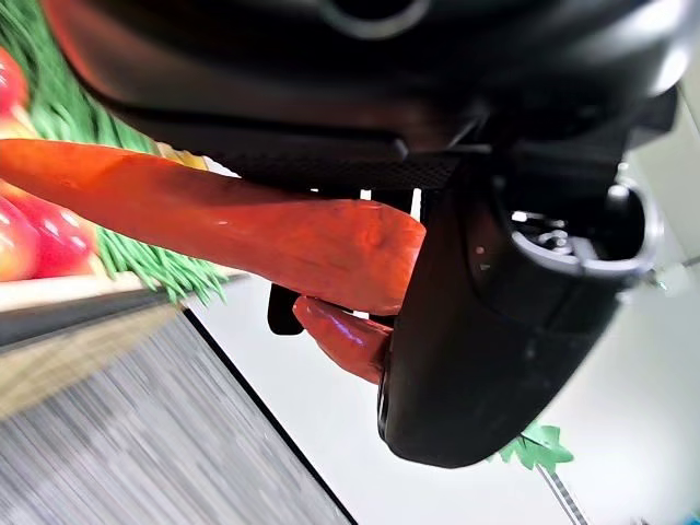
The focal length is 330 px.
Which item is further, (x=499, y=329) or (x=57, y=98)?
(x=57, y=98)

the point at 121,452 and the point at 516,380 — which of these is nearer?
the point at 516,380

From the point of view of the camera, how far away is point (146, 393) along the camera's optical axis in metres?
1.190

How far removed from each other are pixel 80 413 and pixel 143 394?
0.889 ft

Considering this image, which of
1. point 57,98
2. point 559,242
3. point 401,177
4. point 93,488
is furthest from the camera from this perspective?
point 93,488

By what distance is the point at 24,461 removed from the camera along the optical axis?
2.350 ft

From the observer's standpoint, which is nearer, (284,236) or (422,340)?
(422,340)

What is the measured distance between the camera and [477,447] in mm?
78

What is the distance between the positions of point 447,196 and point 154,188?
0.090 meters

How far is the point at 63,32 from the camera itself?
1.82 inches

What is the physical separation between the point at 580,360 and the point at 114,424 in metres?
1.297

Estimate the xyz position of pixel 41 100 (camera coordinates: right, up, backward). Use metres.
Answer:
(-0.334, 0.180, -0.329)

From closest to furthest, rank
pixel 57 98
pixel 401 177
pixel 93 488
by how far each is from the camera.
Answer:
pixel 401 177 → pixel 57 98 → pixel 93 488

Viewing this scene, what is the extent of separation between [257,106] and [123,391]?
54.45 inches

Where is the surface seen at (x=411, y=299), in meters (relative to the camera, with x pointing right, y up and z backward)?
(0.009, -0.005, -0.074)

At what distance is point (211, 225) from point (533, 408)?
9.7cm

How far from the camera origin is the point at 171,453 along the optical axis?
1123mm

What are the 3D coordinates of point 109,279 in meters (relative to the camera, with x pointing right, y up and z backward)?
(-0.248, -0.002, -0.316)

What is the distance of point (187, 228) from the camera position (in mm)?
101

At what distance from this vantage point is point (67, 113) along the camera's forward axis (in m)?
0.362

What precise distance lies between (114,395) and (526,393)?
1.351 meters

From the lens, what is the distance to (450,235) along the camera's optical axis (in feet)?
0.206

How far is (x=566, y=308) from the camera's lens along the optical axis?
0.188ft
